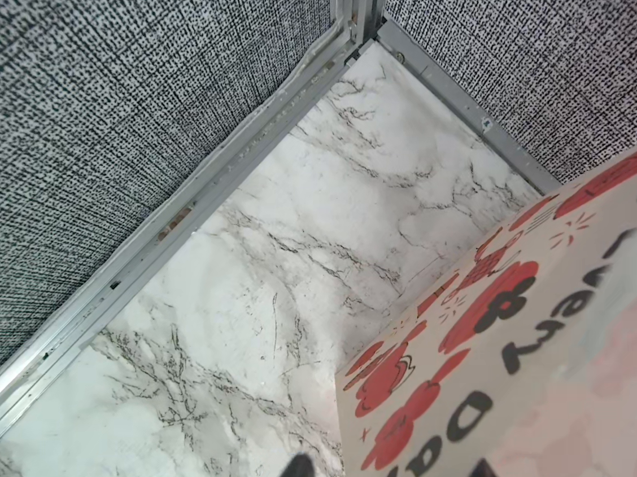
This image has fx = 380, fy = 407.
[request] What's the range from the camera to pixel [280, 170] (inches)? Return JSON.
[reply] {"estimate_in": 13.8}
[request] Camera distance of pixel [494, 176] (inches)? Return JSON.
[reply] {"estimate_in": 13.5}
[request] Estimate the camera's range to pixel [238, 309]. (Unit: inches) Return JSON.
[reply] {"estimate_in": 13.1}
[request] How far is pixel [494, 176] located from pixel [519, 87] (inches)? Return JSON.
[reply] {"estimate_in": 3.1}
